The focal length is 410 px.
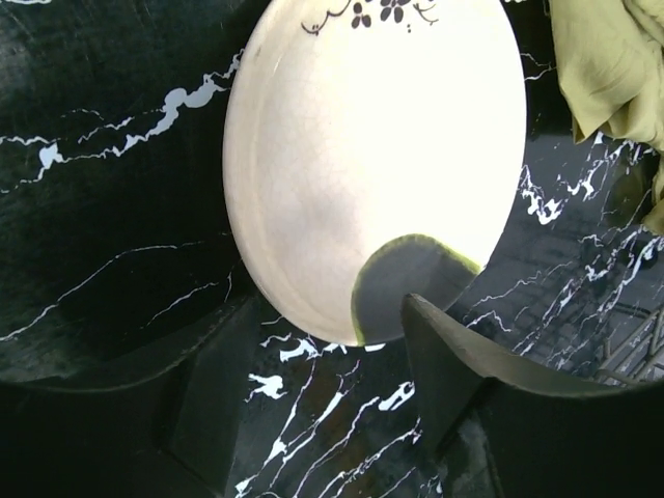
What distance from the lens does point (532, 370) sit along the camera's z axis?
0.080 meters

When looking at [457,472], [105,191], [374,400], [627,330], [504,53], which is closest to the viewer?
[457,472]

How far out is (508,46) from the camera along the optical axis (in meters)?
0.173

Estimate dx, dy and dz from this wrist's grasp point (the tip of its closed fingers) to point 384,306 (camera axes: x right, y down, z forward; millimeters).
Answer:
(25, 5, 38)

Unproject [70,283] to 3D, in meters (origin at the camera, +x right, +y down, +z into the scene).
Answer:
(-0.076, 0.009, 0.116)

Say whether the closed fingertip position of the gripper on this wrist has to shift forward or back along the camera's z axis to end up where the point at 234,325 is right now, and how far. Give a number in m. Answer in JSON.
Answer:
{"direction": "back", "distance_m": 0.022}

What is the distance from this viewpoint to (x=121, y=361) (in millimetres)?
83

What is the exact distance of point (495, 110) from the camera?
185mm

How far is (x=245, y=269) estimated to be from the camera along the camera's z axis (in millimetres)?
148

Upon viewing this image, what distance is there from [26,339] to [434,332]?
11.4 cm

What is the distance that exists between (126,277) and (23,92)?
5.5 cm

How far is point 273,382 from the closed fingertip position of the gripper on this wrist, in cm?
4.6

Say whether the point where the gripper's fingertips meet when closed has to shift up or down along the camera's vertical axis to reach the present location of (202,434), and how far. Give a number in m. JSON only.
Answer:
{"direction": "down", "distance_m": 0.024}

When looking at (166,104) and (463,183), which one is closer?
(166,104)

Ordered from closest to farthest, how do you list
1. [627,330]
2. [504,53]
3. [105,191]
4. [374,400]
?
[105,191]
[504,53]
[374,400]
[627,330]

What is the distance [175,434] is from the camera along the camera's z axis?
3.13 inches

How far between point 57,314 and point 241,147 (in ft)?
0.237

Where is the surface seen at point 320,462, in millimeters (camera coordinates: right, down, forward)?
(-7, 103, 198)

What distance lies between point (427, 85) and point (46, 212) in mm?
145

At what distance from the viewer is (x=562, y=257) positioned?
295 mm

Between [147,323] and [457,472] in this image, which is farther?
[147,323]

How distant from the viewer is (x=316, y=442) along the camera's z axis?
194 millimetres

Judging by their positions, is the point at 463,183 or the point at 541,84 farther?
the point at 541,84

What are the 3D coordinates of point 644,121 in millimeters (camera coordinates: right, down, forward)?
(176, -74, 227)

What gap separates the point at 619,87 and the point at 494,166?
0.086 m

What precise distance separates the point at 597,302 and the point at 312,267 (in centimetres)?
31.6

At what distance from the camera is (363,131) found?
0.519ft
